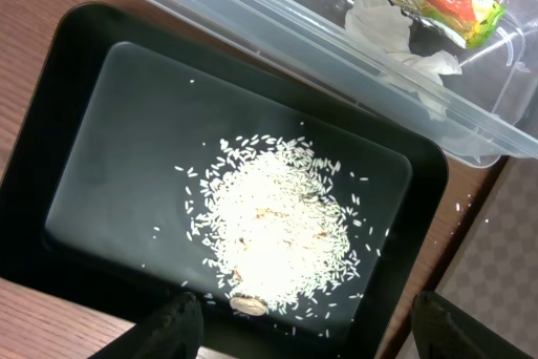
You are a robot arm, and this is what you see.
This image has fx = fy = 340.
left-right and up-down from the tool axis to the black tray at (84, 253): 17 cm left / 8 cm down
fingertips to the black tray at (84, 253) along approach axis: 14 cm
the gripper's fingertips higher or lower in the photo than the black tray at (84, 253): lower
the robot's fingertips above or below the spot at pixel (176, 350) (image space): above
